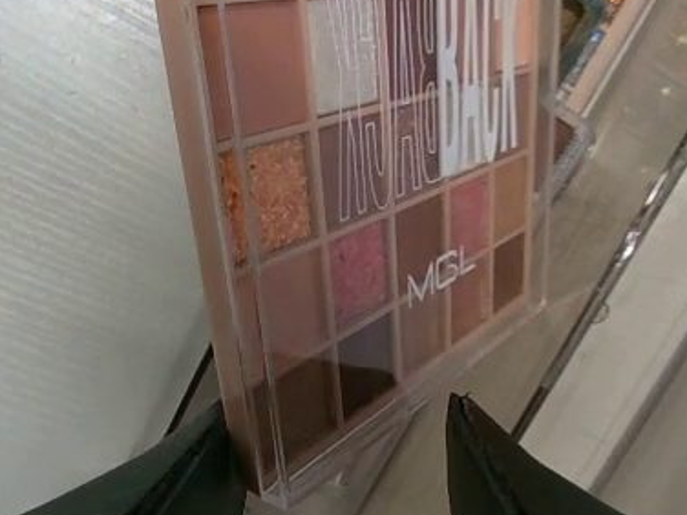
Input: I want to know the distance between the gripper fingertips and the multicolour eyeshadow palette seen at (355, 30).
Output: It measures 7.4 centimeters.
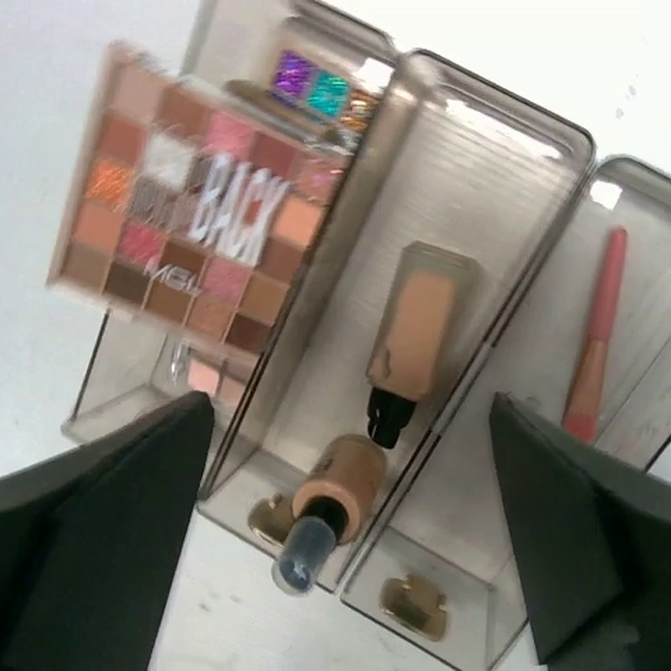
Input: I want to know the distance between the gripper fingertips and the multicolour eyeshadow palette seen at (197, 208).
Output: It measures 12.8 centimeters.
